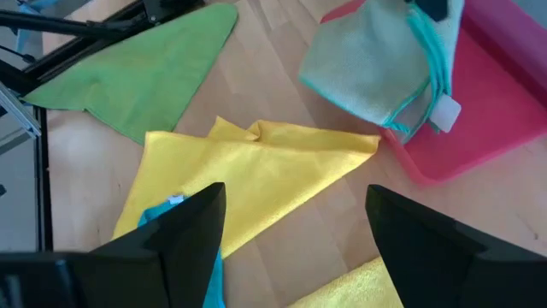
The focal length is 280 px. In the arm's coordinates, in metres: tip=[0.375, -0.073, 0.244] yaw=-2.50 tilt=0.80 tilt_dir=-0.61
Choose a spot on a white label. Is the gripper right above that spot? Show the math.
White label: pixel (445, 114)
Going straight down, the gripper lands at: (345, 244)
Offset right in the image ≈ 0.116 m
Offset up in the image ≈ 0.119 m
Image right, in the arm's axes = (cos(yaw), sin(yaw)) = (cos(-2.50), sin(-2.50)) = (-0.801, -0.598)
Image up, in the arm's axes = (-sin(yaw), cos(yaw)) = (0.598, -0.801)
Move = offset right × image right + offset up × image up = 0.116 × (-0.801, -0.598) + 0.119 × (0.598, -0.801) = (-0.022, -0.165) m
Goal = tip + move = (0.375, -0.073) + (-0.022, -0.165) = (0.353, -0.238) m
Distance to move = √((-0.022)² + (-0.165)²) = 0.166 m
Lined up (within 0.02 m)? 0.166 ≥ 0.02, so no
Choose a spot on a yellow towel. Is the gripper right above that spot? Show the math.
Yellow towel: pixel (276, 161)
Going straight down, the gripper lands at: (345, 244)
Offset right in the image ≈ -0.082 m
Offset up in the image ≈ 0.110 m
Image right, in the arm's axes = (cos(yaw), sin(yaw)) = (cos(-2.50), sin(-2.50)) = (-0.801, -0.598)
Image up, in the arm's axes = (-sin(yaw), cos(yaw)) = (0.598, -0.801)
Move = offset right × image right + offset up × image up = -0.082 × (-0.801, -0.598) + 0.110 × (0.598, -0.801) = (0.131, -0.039) m
Goal = tip + move = (0.375, -0.073) + (0.131, -0.039) = (0.506, -0.112) m
Distance to move = √(0.131² + (-0.039)²) = 0.137 m
Lined up (within 0.02 m)? 0.137 ≥ 0.02, so no
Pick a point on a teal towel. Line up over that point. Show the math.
Teal towel: pixel (215, 289)
Going straight down, the gripper lands at: (345, 244)
Offset right in the image ≈ -0.160 m
Offset up in the image ≈ -0.053 m
Image right, in the arm's axes = (cos(yaw), sin(yaw)) = (cos(-2.50), sin(-2.50)) = (-0.801, -0.598)
Image up, in the arm's axes = (-sin(yaw), cos(yaw)) = (0.598, -0.801)
Move = offset right × image right + offset up × image up = -0.160 × (-0.801, -0.598) + (-0.053) × (0.598, -0.801) = (0.096, 0.138) m
Goal = tip + move = (0.375, -0.073) + (0.096, 0.138) = (0.471, 0.065) m
Distance to move = √(0.096² + 0.138²) = 0.168 m
Lined up already (within 0.02 m)? 0.168 ≥ 0.02, so no
